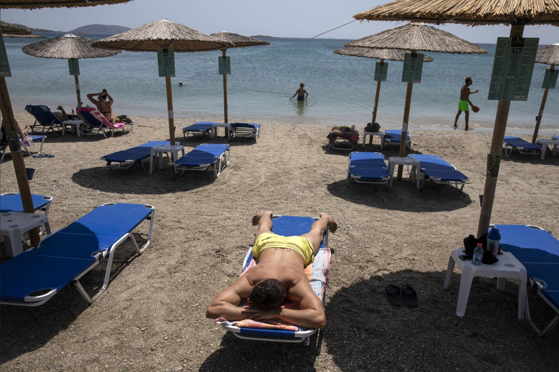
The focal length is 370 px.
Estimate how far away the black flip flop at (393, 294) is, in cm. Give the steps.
Edge pixels: (393, 284), (393, 306)
Actual span ≈ 19.9 cm
Span in pixels = 306 - 284 = 22 px
Depth = focal length × actual span / span in pixels = 370 × 19.9 / 22 = 334.7 cm
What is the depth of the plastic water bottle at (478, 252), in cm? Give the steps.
Edge pixels: (479, 242), (476, 265)
Actual span ≈ 19.0 cm
Span in pixels = √((479 - 476)² + (265 - 242)²) = 23 px
Depth = focal length × actual span / span in pixels = 370 × 19.0 / 23 = 305.7 cm
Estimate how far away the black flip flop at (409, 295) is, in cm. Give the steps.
Edge pixels: (407, 284), (412, 308)
Actual span ≈ 22.0 cm
Span in pixels = √((412 - 407)² + (308 - 284)²) = 25 px
Depth = focal length × actual span / span in pixels = 370 × 22.0 / 25 = 325.6 cm
